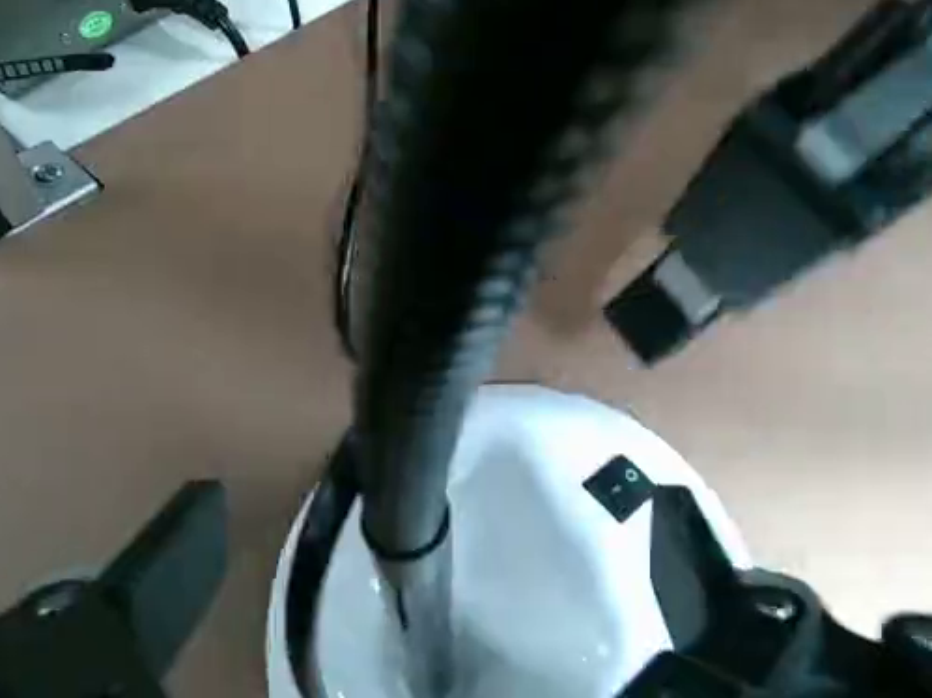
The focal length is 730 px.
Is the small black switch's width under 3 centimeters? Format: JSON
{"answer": true}
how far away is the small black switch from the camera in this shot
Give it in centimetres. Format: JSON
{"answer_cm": 22.1}
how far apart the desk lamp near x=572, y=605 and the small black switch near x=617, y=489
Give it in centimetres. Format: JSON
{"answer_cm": 3.6}
